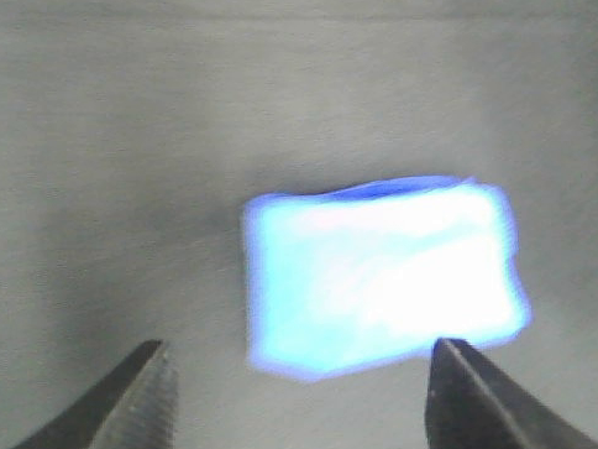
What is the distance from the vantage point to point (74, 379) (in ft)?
1.136

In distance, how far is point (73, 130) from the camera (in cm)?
35.8

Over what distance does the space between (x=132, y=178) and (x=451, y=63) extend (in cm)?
24.2

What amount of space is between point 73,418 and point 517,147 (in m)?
0.425

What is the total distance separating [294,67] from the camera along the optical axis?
15.93 inches

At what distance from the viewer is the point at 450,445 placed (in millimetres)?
107

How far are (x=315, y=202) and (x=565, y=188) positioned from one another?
209 millimetres

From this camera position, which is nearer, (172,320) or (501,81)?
(172,320)

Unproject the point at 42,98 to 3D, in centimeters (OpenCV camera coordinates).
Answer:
(-14.8, -7.3, 35.4)

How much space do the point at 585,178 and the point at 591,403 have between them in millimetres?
168

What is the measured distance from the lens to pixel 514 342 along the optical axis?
436mm

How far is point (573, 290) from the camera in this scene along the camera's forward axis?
0.456 metres

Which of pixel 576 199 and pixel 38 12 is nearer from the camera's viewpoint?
pixel 38 12

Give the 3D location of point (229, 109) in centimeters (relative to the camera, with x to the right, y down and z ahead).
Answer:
(-4.4, -7.3, 38.8)

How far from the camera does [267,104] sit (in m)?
0.396

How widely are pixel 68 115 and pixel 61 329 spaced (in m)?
0.123

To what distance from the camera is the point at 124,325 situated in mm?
357

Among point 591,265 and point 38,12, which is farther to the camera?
point 591,265

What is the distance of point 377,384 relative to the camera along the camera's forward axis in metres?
0.402

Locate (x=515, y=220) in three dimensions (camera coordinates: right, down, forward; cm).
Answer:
(15.9, -0.3, 44.8)

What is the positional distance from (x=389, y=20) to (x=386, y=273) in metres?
0.181
